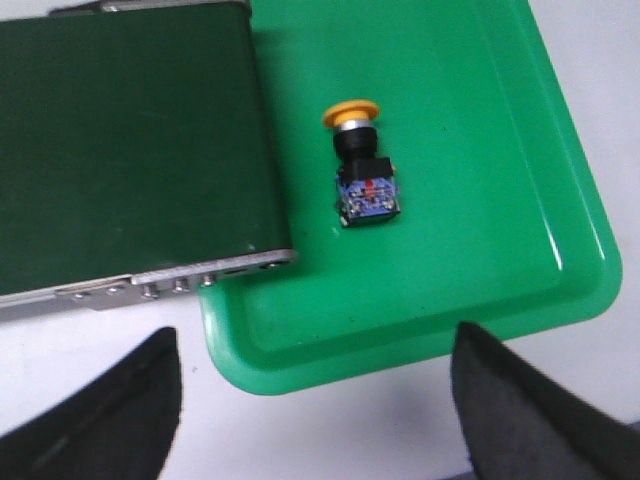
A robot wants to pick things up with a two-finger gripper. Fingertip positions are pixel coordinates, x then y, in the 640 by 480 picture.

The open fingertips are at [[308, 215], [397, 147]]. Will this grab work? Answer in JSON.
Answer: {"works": true}

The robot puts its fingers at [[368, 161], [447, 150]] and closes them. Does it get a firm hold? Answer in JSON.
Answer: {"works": false, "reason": "finger_hits_object"}

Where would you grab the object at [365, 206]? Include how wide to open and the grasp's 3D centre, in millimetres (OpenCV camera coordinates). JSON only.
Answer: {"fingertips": [[315, 178], [397, 167]], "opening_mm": 58, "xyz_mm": [28, -38, 336]}

